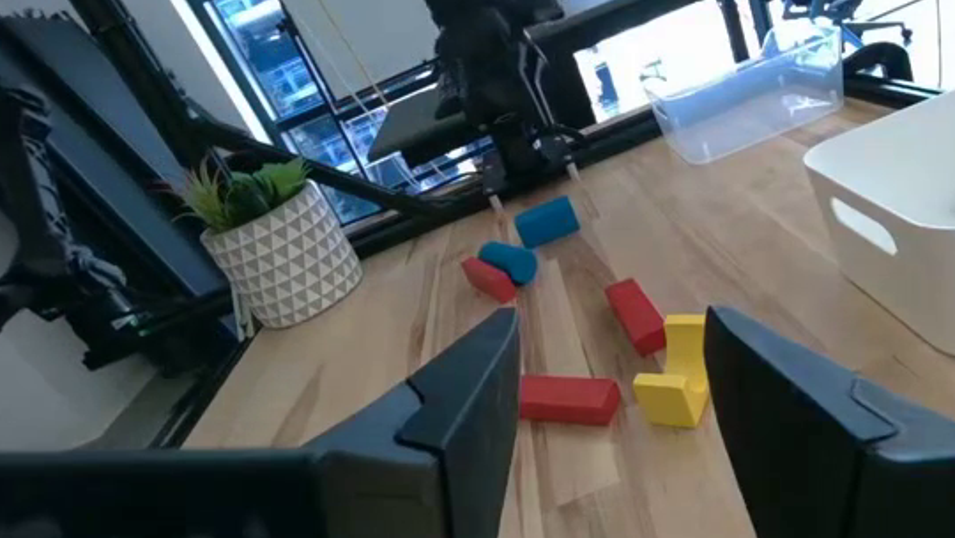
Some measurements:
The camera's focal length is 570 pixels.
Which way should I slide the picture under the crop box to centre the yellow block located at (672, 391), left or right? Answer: left
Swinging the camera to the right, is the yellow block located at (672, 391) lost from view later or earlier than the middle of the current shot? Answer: later
